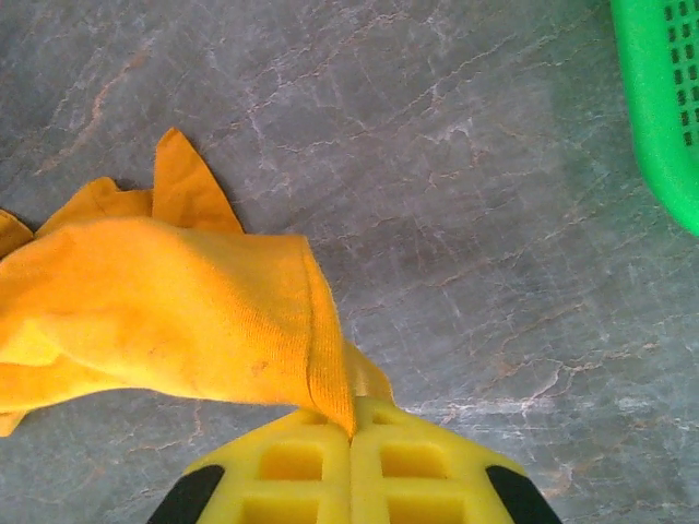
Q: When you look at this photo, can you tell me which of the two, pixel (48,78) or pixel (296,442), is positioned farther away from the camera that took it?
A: pixel (48,78)
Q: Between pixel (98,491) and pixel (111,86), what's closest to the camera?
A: pixel (111,86)
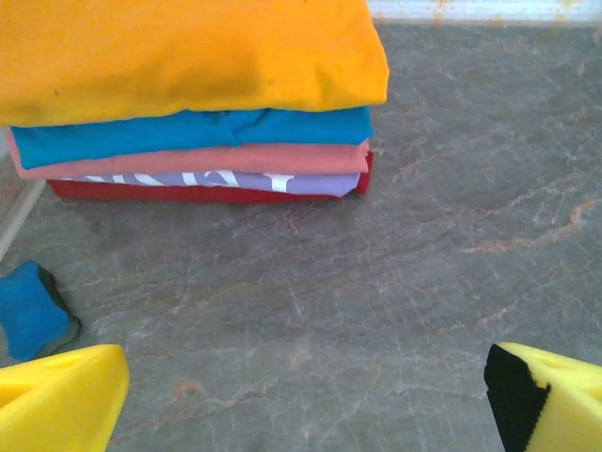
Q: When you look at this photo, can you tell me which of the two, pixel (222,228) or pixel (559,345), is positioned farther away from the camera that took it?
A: pixel (222,228)
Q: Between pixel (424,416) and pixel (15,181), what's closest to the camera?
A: pixel (424,416)
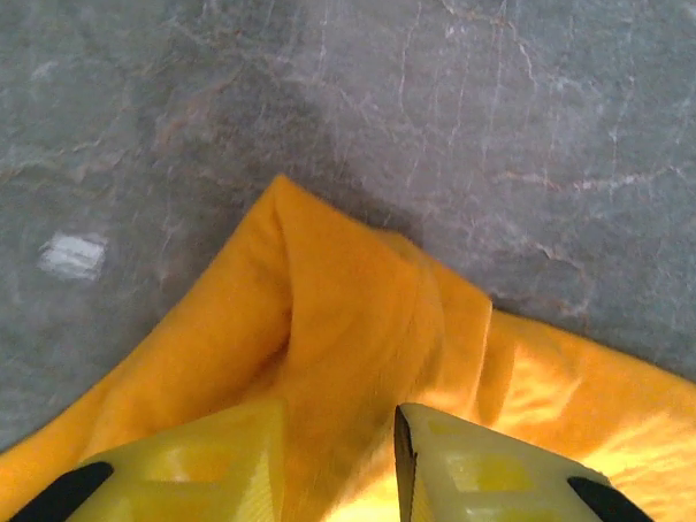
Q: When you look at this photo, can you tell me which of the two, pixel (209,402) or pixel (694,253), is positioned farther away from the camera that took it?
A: pixel (694,253)
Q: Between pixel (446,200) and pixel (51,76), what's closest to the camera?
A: pixel (51,76)
